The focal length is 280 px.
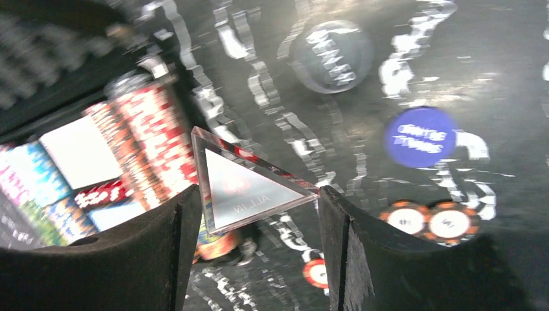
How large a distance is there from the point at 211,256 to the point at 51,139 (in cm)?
21.1

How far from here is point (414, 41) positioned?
18.5 cm

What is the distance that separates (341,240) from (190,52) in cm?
20.3

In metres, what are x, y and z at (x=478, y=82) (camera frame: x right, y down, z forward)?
(0.135, -0.050, 0.184)

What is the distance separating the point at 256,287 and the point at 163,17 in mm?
302

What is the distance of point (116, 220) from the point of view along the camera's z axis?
31.6 centimetres

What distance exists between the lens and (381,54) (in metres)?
0.194

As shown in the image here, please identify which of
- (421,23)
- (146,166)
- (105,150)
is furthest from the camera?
(105,150)

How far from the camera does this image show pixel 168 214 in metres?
0.100

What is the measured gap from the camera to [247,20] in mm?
211

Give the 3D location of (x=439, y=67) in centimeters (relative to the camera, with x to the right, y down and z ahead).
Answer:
(11.1, -6.1, 18.7)

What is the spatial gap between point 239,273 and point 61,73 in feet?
0.884

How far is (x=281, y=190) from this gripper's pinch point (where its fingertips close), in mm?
11

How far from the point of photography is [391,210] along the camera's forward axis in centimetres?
24.0

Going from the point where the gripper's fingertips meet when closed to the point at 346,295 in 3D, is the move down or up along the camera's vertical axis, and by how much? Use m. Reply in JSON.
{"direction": "down", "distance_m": 0.028}

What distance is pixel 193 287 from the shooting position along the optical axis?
1.230ft

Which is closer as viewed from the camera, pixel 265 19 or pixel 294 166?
pixel 265 19

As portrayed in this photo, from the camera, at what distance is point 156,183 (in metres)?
0.257

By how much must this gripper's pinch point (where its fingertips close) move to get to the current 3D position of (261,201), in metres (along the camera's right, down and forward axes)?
(0.000, 0.006, 0.004)

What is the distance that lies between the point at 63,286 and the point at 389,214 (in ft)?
0.775

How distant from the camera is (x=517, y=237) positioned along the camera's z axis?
1.36 inches

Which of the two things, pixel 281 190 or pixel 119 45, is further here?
pixel 119 45

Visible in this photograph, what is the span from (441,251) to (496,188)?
0.714 ft

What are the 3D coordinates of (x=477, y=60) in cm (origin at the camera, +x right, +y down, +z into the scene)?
(13.1, -6.3, 17.9)

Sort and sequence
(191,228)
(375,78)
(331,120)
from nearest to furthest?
(191,228) < (375,78) < (331,120)

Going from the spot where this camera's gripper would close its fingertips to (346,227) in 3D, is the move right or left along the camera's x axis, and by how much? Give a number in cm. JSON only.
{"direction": "right", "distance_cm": 3.1}

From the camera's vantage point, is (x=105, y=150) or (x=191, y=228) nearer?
(x=191, y=228)
